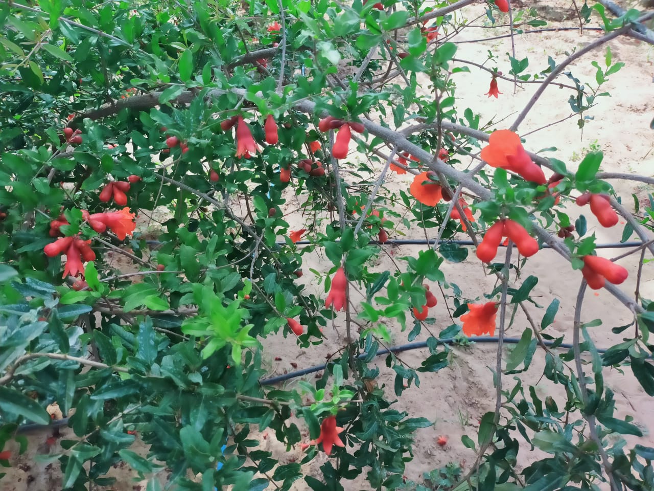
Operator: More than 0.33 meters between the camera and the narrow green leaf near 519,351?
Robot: Yes
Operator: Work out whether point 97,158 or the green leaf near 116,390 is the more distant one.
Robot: Point 97,158
